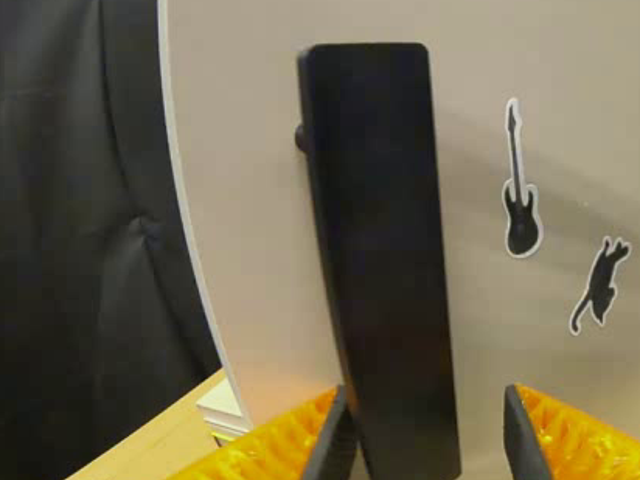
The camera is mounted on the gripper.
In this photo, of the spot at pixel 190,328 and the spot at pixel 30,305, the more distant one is the spot at pixel 190,328.
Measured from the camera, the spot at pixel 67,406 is 117cm away.
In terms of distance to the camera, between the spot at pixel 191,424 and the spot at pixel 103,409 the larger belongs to the spot at pixel 103,409.
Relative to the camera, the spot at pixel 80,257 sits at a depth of 118cm.
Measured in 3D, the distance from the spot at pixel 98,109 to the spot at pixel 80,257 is 42cm.
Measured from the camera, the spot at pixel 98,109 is 118cm away.
